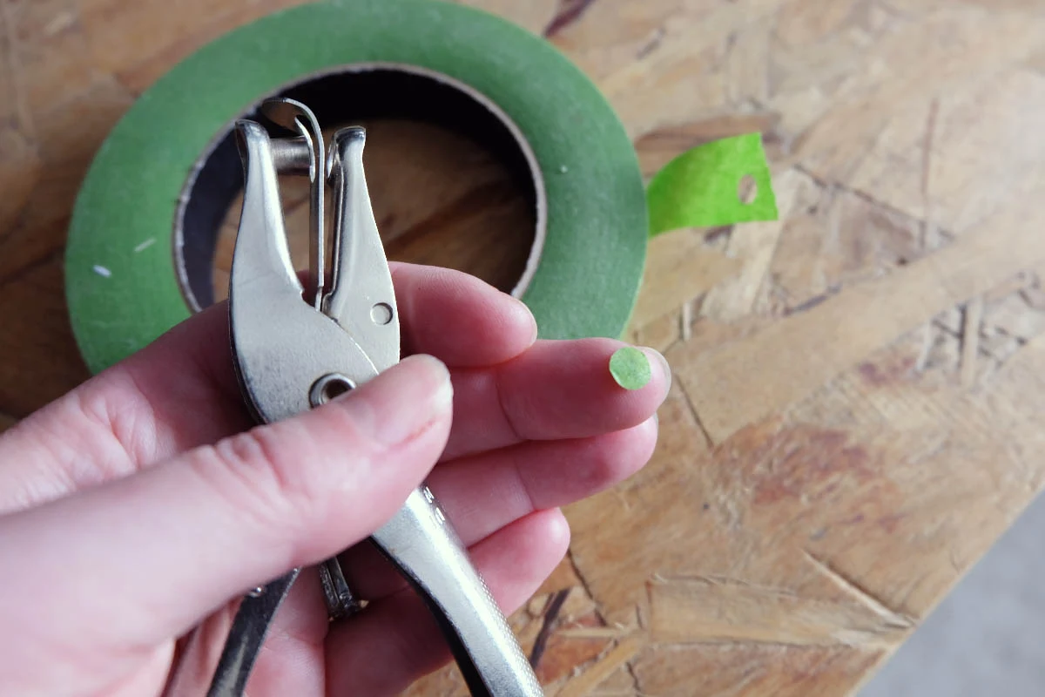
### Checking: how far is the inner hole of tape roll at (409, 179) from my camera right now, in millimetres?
223 mm

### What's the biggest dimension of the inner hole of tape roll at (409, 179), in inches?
3.0 in

